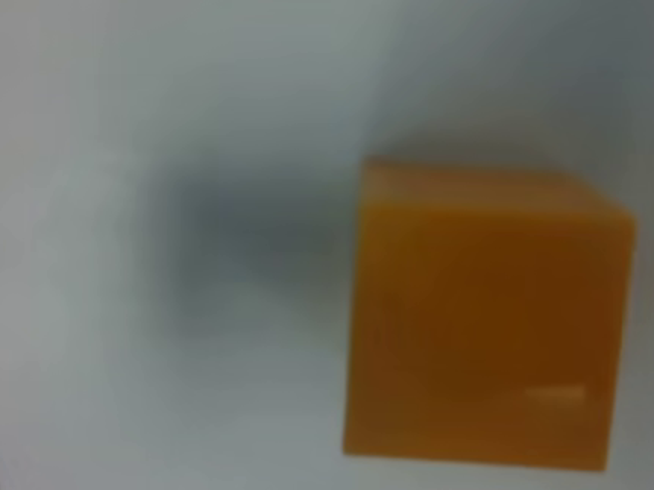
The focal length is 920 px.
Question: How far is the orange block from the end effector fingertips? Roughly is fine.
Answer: 4 cm

